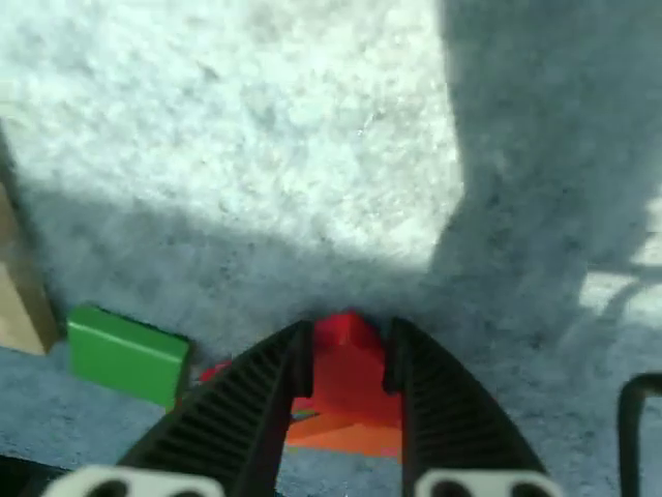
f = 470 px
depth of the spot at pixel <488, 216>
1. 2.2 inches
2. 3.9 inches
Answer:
2
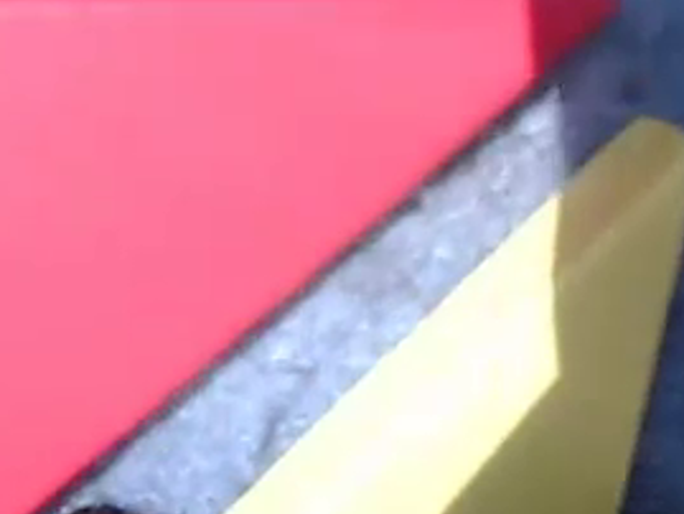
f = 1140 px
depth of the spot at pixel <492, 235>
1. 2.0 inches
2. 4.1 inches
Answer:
2
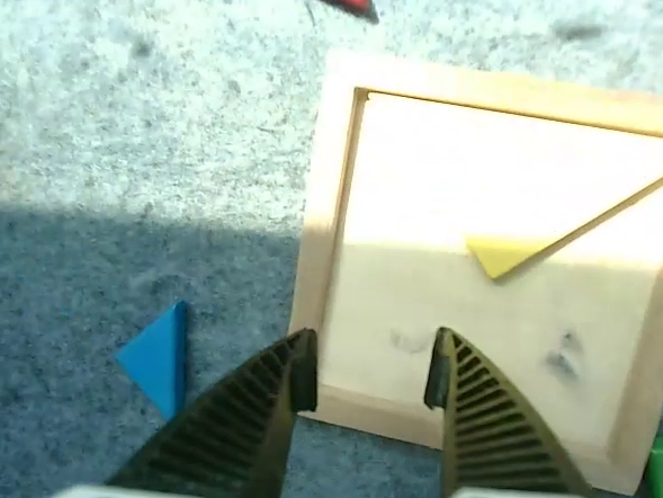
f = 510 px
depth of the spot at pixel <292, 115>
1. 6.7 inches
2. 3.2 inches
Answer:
1
